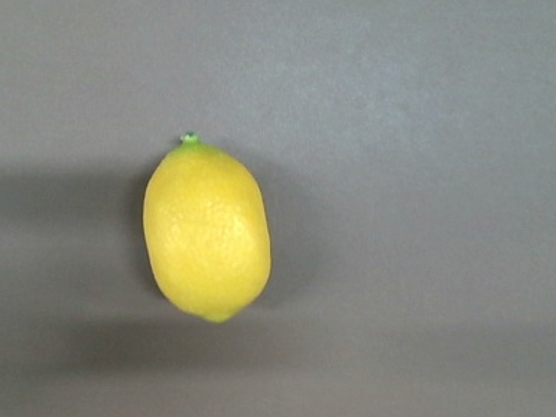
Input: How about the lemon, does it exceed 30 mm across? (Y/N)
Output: Y
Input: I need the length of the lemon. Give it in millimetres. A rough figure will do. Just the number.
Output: 95
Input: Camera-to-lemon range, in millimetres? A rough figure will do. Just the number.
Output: 253
